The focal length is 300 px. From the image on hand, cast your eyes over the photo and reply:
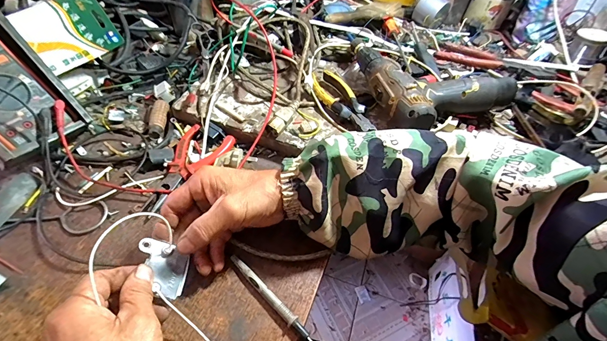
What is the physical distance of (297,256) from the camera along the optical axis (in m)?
0.33

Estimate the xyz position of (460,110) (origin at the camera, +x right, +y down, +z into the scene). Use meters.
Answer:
(0.222, -0.086, 0.425)

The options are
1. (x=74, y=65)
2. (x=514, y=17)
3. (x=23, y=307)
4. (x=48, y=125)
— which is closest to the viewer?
(x=23, y=307)

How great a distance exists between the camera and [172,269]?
28.5 centimetres

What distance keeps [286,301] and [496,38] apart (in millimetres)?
679

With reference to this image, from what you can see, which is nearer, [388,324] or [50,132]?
[50,132]

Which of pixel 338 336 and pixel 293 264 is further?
pixel 338 336

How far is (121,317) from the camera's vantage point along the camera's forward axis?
222 millimetres

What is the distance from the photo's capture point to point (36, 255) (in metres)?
0.31

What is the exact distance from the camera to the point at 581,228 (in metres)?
0.24

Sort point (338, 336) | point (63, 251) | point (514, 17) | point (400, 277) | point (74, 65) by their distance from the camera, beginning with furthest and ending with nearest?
1. point (400, 277)
2. point (338, 336)
3. point (514, 17)
4. point (74, 65)
5. point (63, 251)

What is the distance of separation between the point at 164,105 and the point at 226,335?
335 millimetres

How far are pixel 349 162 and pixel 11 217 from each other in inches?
14.68

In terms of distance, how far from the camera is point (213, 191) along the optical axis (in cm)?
29.1

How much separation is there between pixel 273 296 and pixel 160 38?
0.52 metres

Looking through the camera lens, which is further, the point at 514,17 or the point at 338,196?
the point at 514,17

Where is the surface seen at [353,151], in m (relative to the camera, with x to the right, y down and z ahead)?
(0.050, -0.019, 0.298)

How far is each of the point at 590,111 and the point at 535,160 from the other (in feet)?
0.87

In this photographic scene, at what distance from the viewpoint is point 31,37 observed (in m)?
0.41

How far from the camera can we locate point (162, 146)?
0.41m

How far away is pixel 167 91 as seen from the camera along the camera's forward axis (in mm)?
466

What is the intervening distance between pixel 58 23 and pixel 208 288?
16.44 inches

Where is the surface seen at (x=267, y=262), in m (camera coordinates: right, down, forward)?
(-0.039, 0.101, 0.331)
